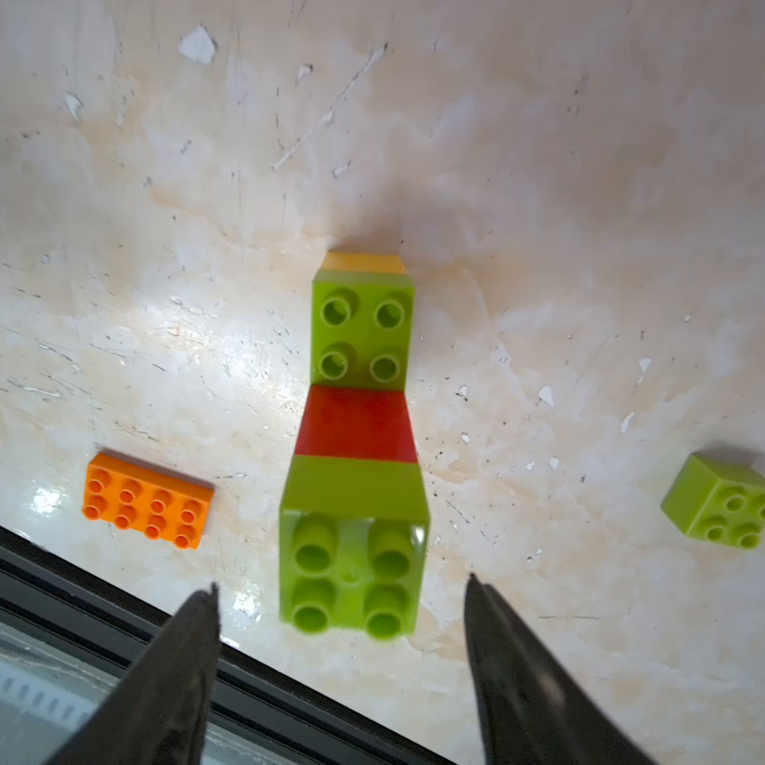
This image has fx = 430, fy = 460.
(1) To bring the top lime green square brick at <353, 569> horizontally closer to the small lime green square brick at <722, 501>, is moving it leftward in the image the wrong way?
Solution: yes
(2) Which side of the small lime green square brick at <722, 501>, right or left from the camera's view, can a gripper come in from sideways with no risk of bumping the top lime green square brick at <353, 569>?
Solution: right
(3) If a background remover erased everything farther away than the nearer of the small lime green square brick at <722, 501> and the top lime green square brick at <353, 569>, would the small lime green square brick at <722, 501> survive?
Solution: no
